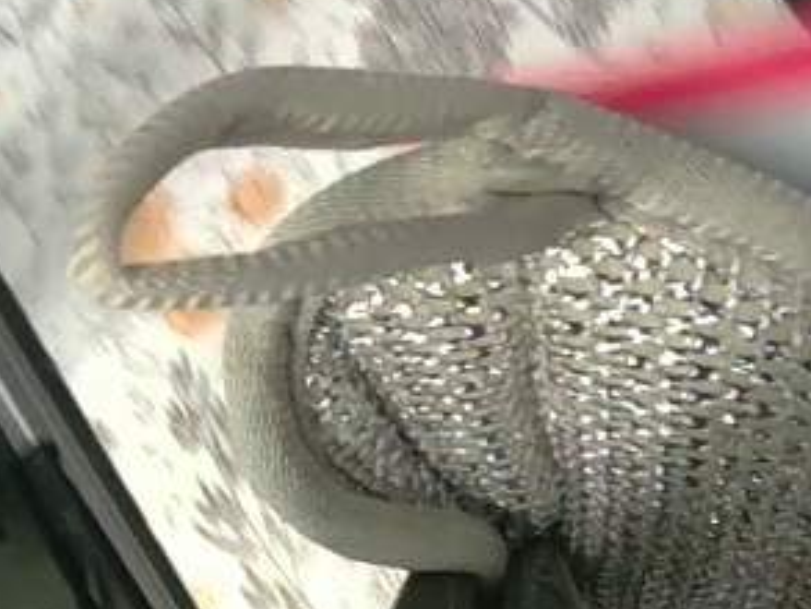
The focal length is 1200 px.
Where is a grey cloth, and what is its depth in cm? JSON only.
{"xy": [579, 344], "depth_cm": 12.2}
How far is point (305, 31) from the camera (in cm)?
38.7
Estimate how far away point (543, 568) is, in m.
0.13
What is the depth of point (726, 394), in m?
0.12
